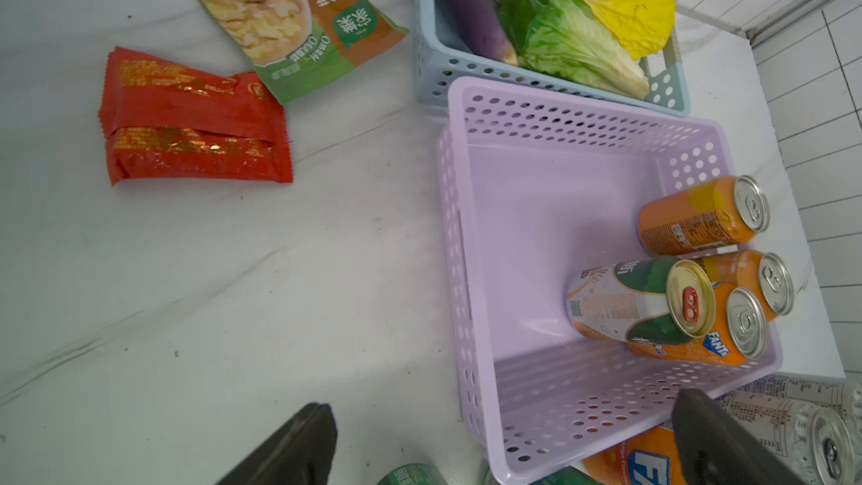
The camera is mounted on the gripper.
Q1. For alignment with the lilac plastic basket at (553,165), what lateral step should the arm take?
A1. Right: 8.1 cm

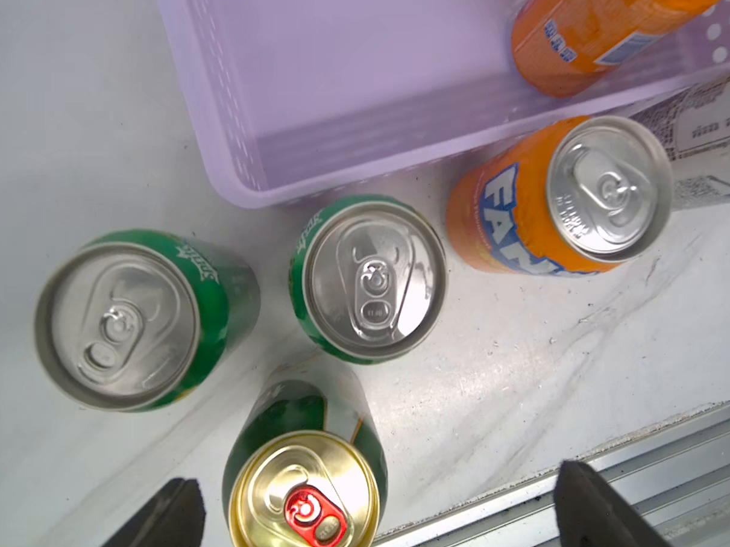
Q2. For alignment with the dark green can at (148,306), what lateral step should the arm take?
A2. Left: 7.0 cm

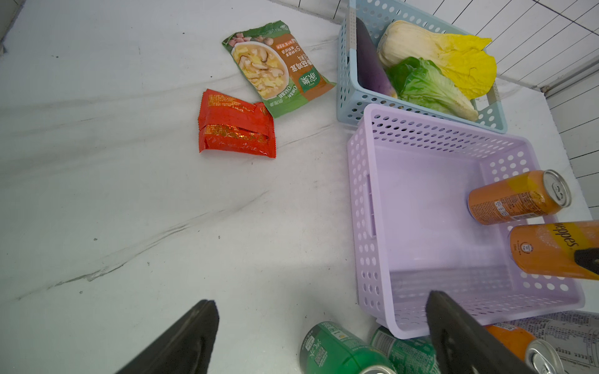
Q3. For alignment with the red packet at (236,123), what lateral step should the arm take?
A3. Left: 9.2 cm

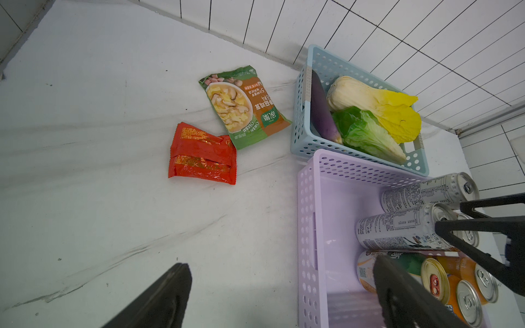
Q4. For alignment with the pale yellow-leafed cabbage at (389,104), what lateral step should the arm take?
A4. Right: 25.5 cm

